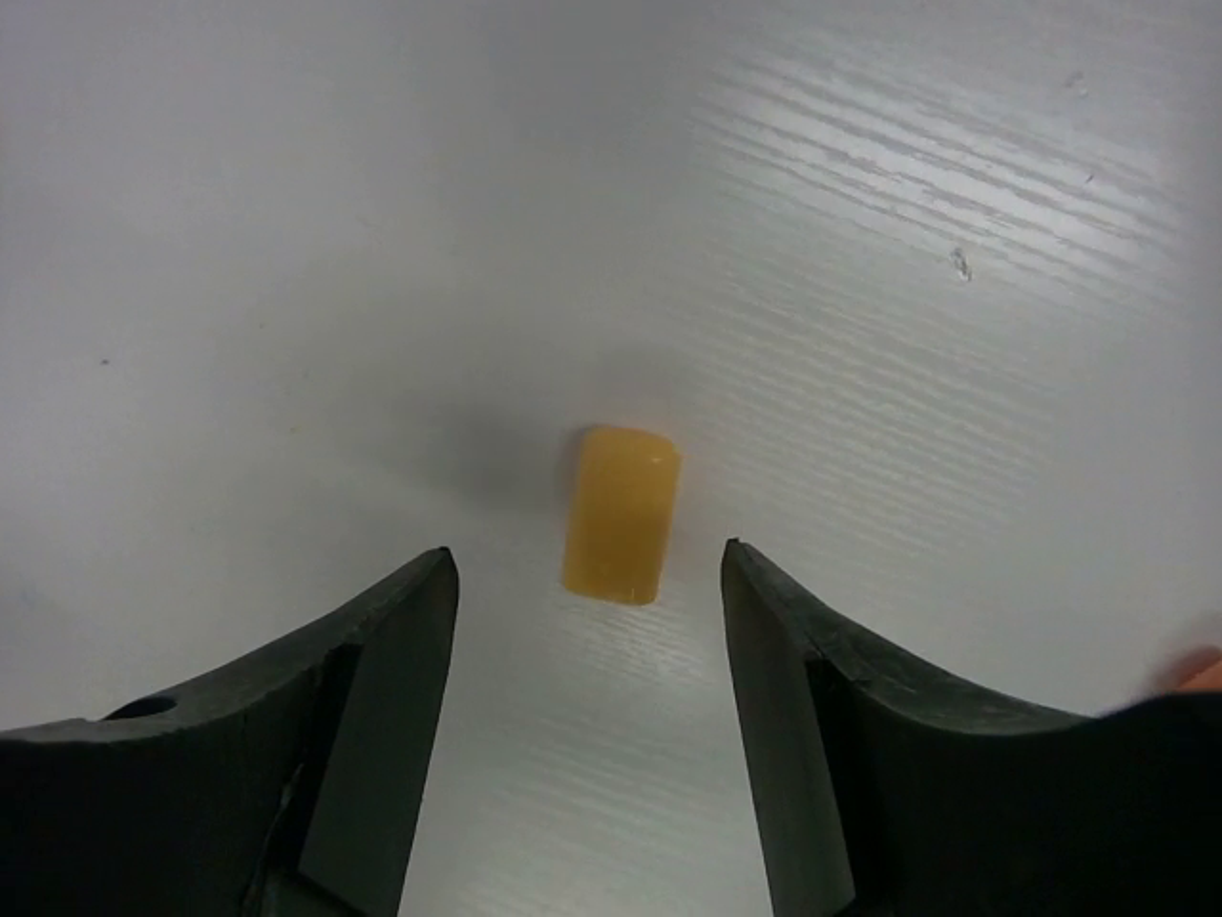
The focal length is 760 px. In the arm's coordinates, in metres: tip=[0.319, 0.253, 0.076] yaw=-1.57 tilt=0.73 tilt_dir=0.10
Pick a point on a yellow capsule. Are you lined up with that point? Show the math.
Yellow capsule: at (621, 511)
Where the gripper would land if lowered straight down: (603, 528)
Gap right in the picture ≈ 0.004 m
Gap up in the picture ≈ 0.004 m
Picture right, in the arm's axes = (cos(yaw), sin(yaw)) = (cos(-1.57), sin(-1.57)) = (0.001, -1.000)
Picture up, in the arm's axes = (-sin(yaw), cos(yaw)) = (1.000, 0.001)
Move = gap right × picture right + gap up × picture up = 0.004 × (0.001, -1.000) + 0.004 × (1.000, 0.001) = (0.004, -0.004) m
Goal = tip + move = (0.319, 0.253) + (0.004, -0.004) = (0.323, 0.249) m
Length of the move = √(0.004² + (-0.004)²) = 0.006 m
Lined up (within 0.02 m)? 0.006 < 0.02, so yes
